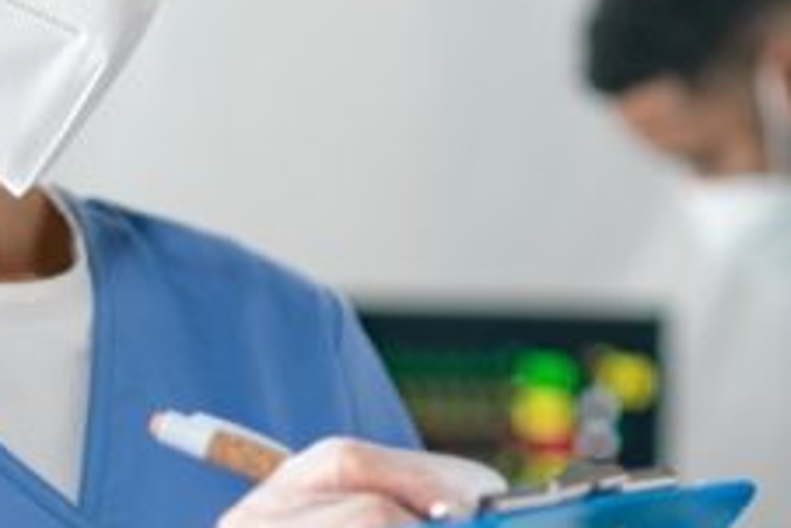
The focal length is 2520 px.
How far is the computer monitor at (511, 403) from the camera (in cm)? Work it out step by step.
Opposite edges: (356, 314), (664, 322)
Actual size ≈ 36.8 cm
Apparent size = √((664 − 356)² + (322 − 314)²) = 308 px
Depth = focal length × actual size / apparent size = 2520 × 36.8 / 308 = 301.1 cm
